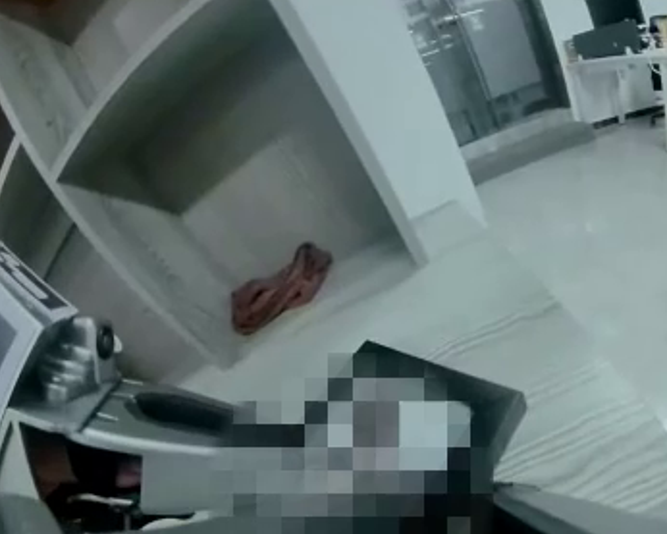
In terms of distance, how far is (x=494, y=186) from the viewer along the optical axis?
2.310 metres

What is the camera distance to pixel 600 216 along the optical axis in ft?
3.878

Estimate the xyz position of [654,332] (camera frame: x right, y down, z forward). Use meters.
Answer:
(1.023, 0.156, 0.549)

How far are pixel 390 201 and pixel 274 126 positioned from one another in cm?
19.1

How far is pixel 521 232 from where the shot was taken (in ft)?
4.972

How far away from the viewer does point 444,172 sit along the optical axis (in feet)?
1.149

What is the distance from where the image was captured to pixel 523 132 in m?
2.500

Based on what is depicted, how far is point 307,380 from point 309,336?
61 mm

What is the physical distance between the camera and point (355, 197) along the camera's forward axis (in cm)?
37.2

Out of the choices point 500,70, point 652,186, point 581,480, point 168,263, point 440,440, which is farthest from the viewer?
point 500,70

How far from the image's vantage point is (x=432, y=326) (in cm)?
18.2

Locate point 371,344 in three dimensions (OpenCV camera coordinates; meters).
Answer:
(0.022, 0.049, 0.181)

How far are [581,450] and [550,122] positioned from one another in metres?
3.513

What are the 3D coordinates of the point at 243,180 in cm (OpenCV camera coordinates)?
(-11.2, -10.7, 38.0)

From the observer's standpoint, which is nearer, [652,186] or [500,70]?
[652,186]

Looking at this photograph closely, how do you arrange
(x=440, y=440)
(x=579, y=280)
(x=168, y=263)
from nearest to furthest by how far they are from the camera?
(x=440, y=440) < (x=168, y=263) < (x=579, y=280)

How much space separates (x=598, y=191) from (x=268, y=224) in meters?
2.037

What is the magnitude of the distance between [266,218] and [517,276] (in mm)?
315

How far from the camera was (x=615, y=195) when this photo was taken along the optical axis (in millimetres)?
1236

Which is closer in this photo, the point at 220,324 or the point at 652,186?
the point at 220,324

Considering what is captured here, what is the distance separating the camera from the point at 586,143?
82.17 inches

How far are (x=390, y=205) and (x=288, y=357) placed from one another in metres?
0.163

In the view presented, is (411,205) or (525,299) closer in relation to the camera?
(525,299)
